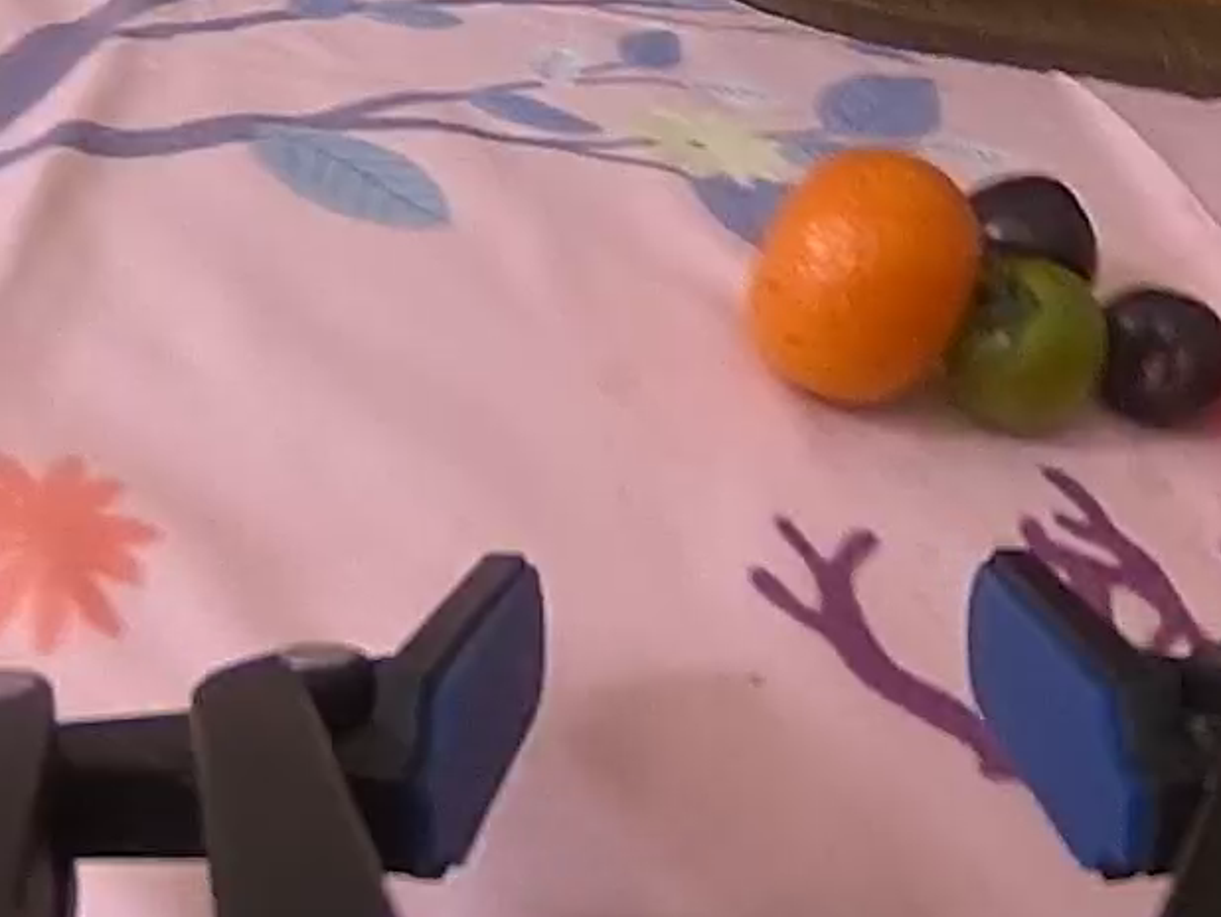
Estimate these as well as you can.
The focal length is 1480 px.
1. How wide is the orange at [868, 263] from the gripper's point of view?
1.3 in
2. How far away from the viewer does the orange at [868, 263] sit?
8.8 in
